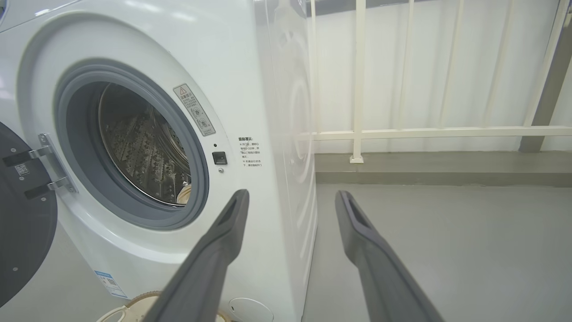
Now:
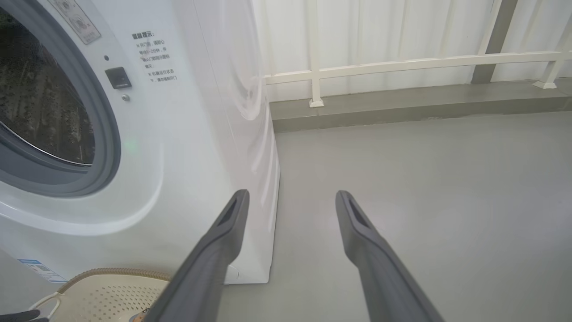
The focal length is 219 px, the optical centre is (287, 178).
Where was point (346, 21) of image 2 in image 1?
[389, 92]
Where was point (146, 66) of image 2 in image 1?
[243, 156]
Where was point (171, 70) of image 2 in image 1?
[259, 161]
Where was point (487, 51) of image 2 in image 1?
[533, 122]
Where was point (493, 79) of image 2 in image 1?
[543, 149]
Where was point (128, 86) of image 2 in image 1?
[225, 163]
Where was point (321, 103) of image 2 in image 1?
[361, 160]
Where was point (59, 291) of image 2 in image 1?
[126, 305]
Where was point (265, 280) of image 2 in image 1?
out of view
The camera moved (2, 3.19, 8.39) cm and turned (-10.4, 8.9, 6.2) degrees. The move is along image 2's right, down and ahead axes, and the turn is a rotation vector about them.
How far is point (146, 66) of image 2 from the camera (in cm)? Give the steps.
Same point in image 1: (243, 156)
Lens distortion: small
Corrected for the turn = (243, 156) rotated by (10.4, -8.9, -6.2) degrees = (199, 120)
Shift in y = 120 − 66 = 54 px
Pixels from centre = 120 − 178 = -58 px
Depth = (focal length × move down − pixels from centre × move ahead) ÷ shift = (219 × 3.19 − (-58) × 8.39) ÷ 54 = (698.61 − (-486.62)) ÷ 54 = 1185.23 ÷ 54 = 21.9 cm
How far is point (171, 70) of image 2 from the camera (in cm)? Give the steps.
Same point in image 1: (259, 161)
Lens distortion: small
Corrected for the turn = (259, 161) rotated by (10.4, -8.9, -6.2) degrees = (218, 124)
Shift in y = 124 − 70 = 54 px
Pixels from centre = 124 − 178 = -54 px
Depth = (focal length × move down − pixels from centre × move ahead) ÷ shift = (219 × 3.19 − (-54) × 8.39) ÷ 54 = (698.61 − (-453.06)) ÷ 54 = 1151.67 ÷ 54 = 21.3 cm
